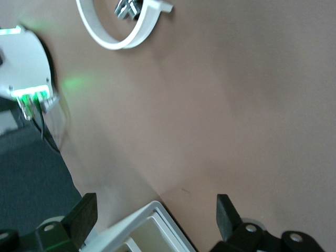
point <85, 32> depth estimate	0.366 metres
point <143, 102> depth	0.333 metres
closest between point <119, 197> and point <130, 69>	point <130, 69>
point <180, 126> camera depth	0.300 metres
point <167, 138> to point <241, 86> depth separation	0.102 metres
